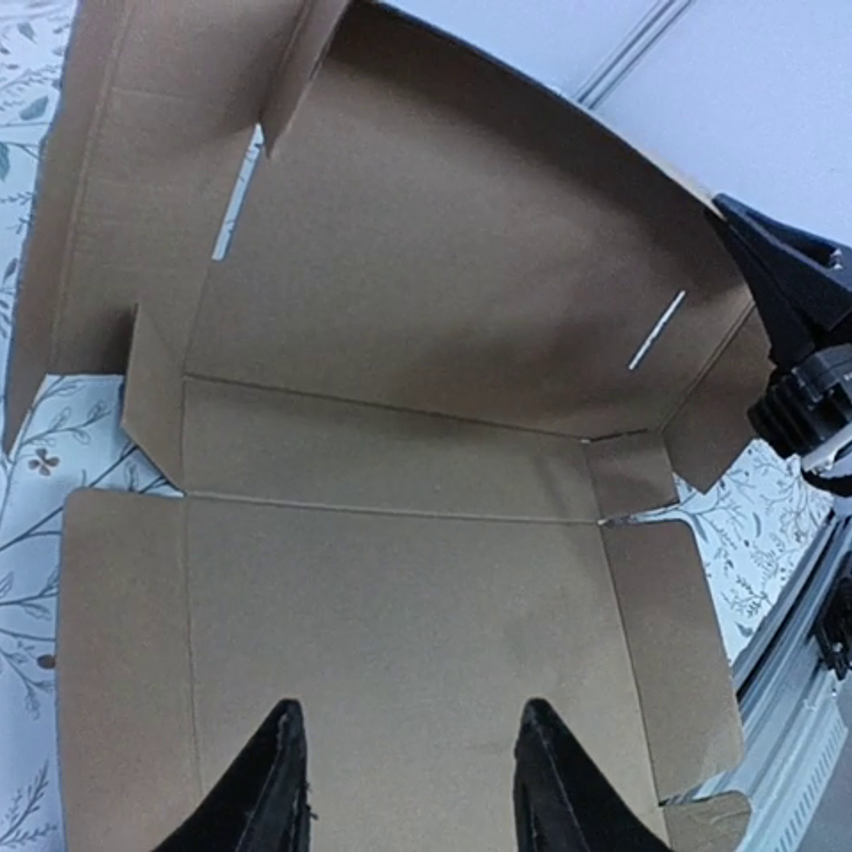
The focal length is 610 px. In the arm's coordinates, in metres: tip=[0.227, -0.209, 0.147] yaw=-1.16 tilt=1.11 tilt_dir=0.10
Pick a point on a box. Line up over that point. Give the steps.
Box: pixel (455, 354)
Spot straight below the gripper: (212, 741)
Offset right in the picture ≈ 0.083 m
Offset up in the picture ≈ 0.184 m
Picture right, in the arm's axes = (cos(yaw), sin(yaw)) = (cos(-1.16), sin(-1.16)) = (0.399, -0.917)
Picture up, in the arm's axes = (-sin(yaw), cos(yaw)) = (0.917, 0.399)
Move = offset right × picture right + offset up × picture up = 0.083 × (0.399, -0.917) + 0.184 × (0.917, 0.399) = (0.202, -0.003) m
Goal = tip + move = (0.227, -0.209) + (0.202, -0.003) = (0.429, -0.212) m
Distance to move = √(0.202² + (-0.003)²) = 0.202 m
Lined up to begin with (within 0.02 m)? 0.202 ≥ 0.02, so no
